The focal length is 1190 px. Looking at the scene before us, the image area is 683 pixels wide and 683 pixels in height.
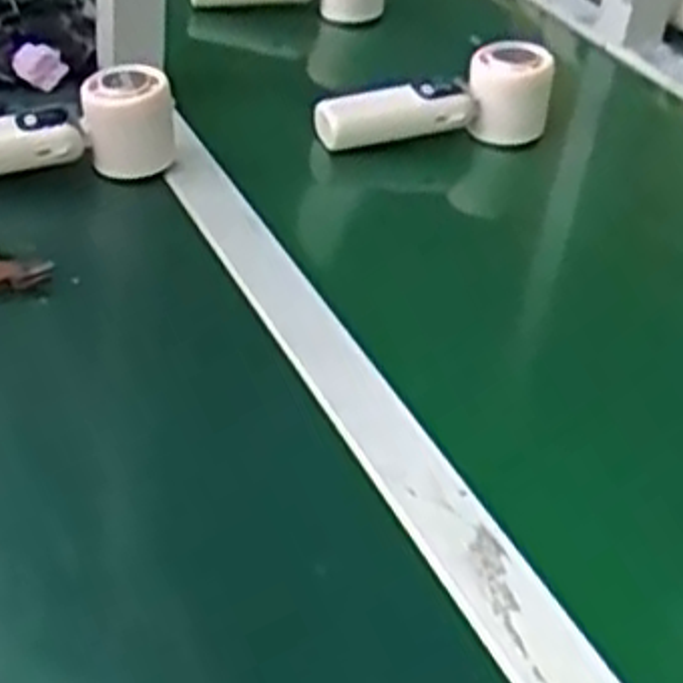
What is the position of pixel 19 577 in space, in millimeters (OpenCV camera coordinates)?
(-135, 98, 481)

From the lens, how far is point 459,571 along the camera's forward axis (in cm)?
51.4

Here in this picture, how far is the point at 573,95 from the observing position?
110.7 centimetres

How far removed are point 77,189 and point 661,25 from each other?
54.1cm

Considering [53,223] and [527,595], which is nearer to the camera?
[527,595]

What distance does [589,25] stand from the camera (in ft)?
3.638

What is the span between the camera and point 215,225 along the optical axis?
0.753 meters

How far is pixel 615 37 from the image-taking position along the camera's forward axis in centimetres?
106.4

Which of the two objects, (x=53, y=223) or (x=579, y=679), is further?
(x=53, y=223)

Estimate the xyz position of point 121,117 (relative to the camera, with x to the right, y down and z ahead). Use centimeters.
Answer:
(-13.9, -14.1, 75.9)

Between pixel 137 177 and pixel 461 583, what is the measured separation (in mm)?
390

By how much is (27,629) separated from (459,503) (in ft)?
0.679

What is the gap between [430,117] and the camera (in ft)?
2.826

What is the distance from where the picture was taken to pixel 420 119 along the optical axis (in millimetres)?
855

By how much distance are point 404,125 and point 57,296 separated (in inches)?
12.04

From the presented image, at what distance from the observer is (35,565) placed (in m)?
0.486

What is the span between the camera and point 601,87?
1.094 meters

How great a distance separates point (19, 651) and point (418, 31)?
84.9cm

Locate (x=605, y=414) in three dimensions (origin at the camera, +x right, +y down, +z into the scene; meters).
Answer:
(0.250, 0.073, 1.180)
